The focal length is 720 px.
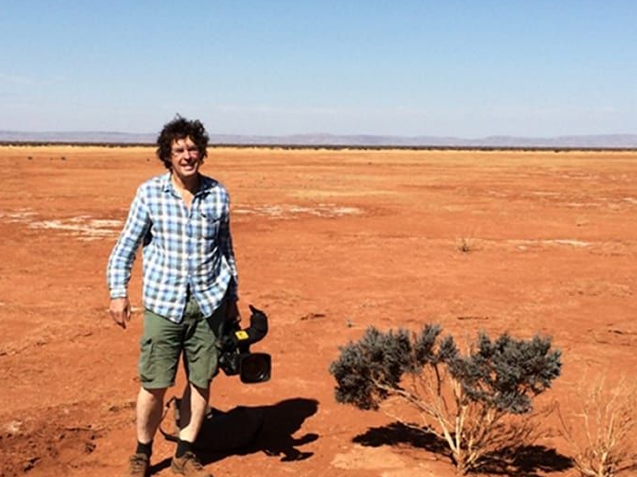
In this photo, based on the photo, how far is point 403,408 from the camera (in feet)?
17.8

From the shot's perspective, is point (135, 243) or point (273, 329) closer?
point (135, 243)

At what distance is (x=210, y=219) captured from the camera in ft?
12.3

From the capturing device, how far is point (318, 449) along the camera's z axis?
458cm

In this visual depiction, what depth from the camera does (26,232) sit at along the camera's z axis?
14.2 m

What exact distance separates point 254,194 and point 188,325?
20.5m

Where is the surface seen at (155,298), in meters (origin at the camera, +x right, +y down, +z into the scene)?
(-0.85, 0.31, 3.68)

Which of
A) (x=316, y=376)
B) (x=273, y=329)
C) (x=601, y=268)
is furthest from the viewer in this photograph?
(x=601, y=268)

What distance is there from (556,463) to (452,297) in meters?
4.55

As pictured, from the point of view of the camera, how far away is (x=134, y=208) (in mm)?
3744

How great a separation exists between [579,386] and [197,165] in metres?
3.87

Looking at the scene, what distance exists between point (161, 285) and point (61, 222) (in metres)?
13.1

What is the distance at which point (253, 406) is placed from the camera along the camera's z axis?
5.37m

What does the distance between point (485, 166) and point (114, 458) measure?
166 feet

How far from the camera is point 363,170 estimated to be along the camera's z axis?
42.8m

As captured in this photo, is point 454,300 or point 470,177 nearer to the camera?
point 454,300

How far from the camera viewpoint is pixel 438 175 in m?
38.8

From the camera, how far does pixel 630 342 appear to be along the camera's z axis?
7262mm

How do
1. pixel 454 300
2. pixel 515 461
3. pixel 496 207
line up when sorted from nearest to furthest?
pixel 515 461
pixel 454 300
pixel 496 207

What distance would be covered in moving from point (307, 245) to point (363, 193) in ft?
42.9

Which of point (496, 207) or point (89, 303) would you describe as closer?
point (89, 303)

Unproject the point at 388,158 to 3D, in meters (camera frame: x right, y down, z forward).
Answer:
(6.42, -7.35, 66.82)

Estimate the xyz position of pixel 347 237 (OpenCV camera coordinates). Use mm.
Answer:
(557, -15, 14340)
